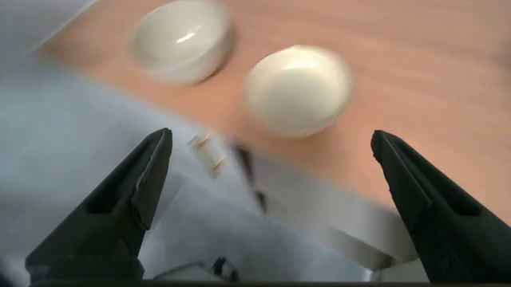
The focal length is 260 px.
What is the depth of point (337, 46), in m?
0.379
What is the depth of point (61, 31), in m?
0.494
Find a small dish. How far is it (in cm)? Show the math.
Pixel: (299, 84)
Opposite edges: (247, 109), (350, 73)
Size in the image = √((350 - 247)² + (109 - 73)²) = 109 px
Actual size ≈ 14.4 cm
Distance = focal length × actual size / size in the image = 260 × 14.4 / 109 = 34.3 cm
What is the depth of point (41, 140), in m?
0.536
